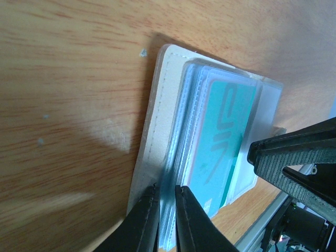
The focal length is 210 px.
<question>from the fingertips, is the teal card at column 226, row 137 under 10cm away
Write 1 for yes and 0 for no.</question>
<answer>1</answer>
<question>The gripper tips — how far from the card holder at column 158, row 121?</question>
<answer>0.038m</answer>
